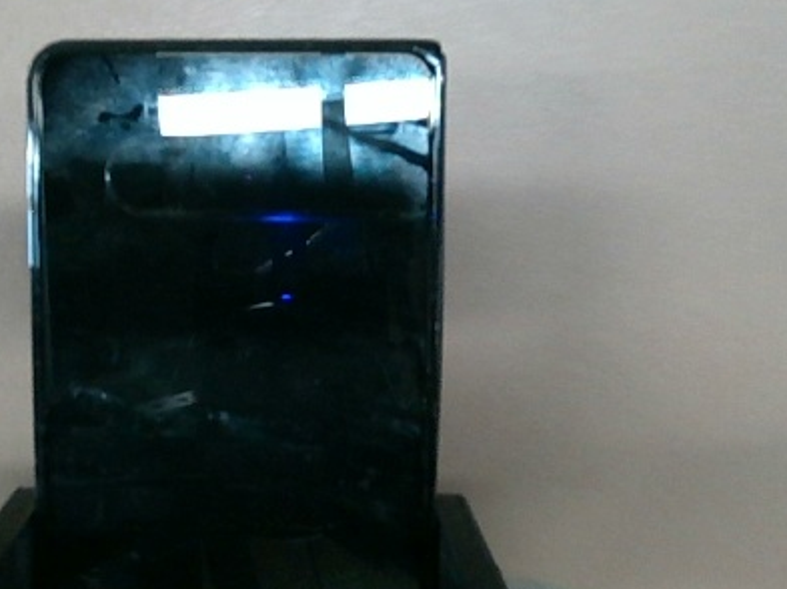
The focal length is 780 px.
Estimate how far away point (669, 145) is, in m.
0.17
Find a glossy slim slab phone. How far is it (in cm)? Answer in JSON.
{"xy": [235, 197], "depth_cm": 12.8}
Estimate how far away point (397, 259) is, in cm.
13.0
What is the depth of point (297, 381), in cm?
13.2
